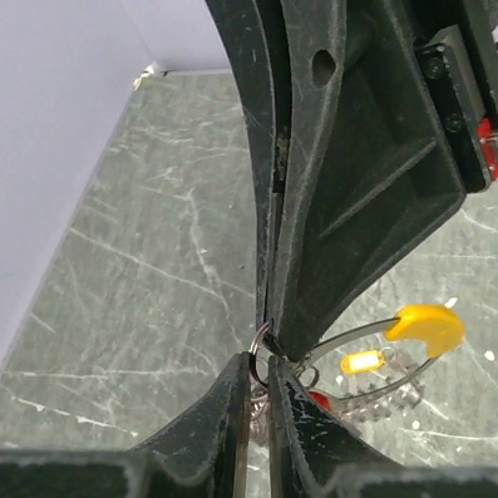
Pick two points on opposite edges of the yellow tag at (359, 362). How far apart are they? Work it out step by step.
Actual size ≈ 4.8 cm
Opposite edges: (341, 366), (384, 358)
Size in the image = √((384 − 341)² + (366 − 358)²) = 44 px
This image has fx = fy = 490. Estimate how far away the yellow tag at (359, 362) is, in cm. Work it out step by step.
Distance from the camera = focal length × actual size / size in the image = 490 × 4.8 / 44 = 53.5 cm
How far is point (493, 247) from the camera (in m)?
0.56
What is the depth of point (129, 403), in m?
0.62
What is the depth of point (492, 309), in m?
0.53
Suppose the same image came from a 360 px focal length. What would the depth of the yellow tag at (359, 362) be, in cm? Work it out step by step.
Distance from the camera = focal length × actual size / size in the image = 360 × 4.8 / 44 = 39.3 cm
